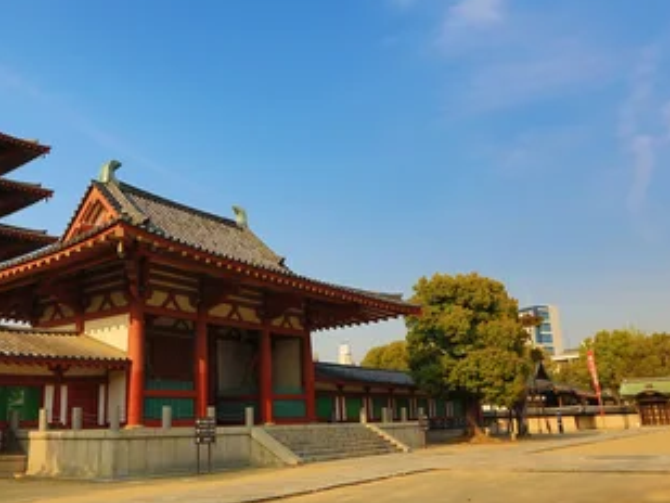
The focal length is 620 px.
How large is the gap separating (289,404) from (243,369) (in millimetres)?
2459

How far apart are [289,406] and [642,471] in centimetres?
1112

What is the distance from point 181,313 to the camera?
60.4 ft

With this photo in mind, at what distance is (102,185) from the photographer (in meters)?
20.1

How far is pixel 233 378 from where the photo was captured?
22.8 metres

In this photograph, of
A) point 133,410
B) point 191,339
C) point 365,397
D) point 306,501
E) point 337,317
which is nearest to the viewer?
point 306,501

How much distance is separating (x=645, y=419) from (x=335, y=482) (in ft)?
155

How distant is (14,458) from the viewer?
50.4 feet

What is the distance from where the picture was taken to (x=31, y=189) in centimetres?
2829

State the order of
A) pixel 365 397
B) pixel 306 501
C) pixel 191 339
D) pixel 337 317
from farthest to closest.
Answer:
pixel 365 397
pixel 337 317
pixel 191 339
pixel 306 501

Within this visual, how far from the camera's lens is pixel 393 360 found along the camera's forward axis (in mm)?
67126

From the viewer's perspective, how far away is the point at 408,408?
116ft

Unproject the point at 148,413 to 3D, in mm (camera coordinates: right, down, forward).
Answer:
(-5392, 4655, 17225)

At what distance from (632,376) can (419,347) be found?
42.9m

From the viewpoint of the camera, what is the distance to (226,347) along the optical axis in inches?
901

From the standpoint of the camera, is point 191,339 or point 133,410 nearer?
point 133,410

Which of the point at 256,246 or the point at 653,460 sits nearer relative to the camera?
the point at 653,460

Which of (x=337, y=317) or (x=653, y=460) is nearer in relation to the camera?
(x=653, y=460)

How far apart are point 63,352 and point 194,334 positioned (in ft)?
16.0

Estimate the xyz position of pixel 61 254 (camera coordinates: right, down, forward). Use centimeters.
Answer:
(-702, 10, 1518)

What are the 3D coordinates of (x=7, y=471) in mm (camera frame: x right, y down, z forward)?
(-8557, 5759, 15225)

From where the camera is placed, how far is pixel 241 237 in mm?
26202

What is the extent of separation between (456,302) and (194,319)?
14811mm
